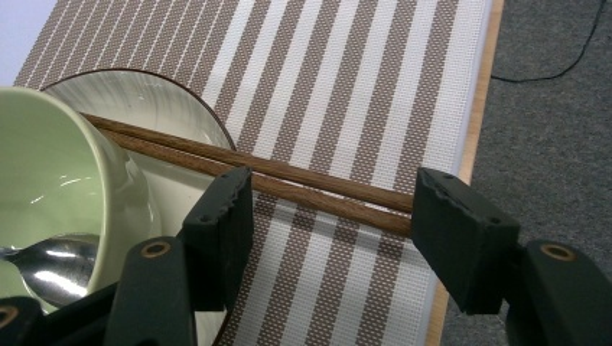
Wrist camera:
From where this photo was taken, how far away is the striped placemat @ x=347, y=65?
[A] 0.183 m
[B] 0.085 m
A

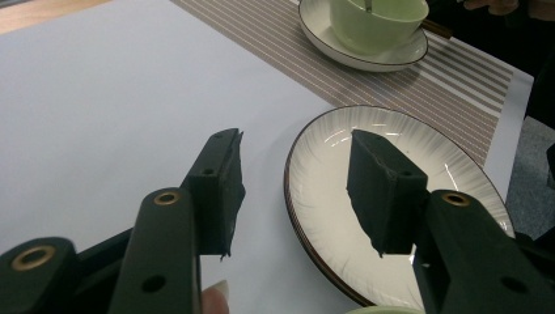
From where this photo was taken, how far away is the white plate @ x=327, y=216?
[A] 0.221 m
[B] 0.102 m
A

